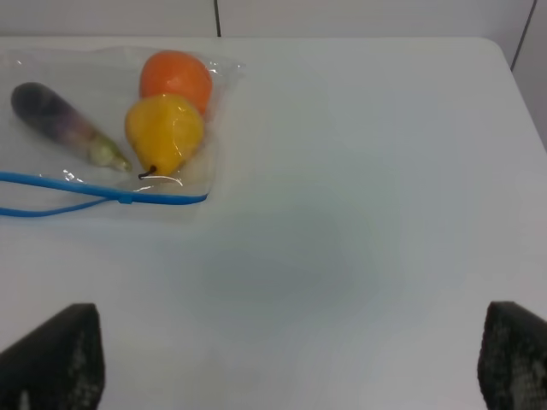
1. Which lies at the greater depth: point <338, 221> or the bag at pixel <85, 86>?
the bag at pixel <85, 86>
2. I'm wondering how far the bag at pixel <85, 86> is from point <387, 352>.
0.455 meters
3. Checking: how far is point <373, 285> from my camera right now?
0.432 meters
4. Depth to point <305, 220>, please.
0.480 meters
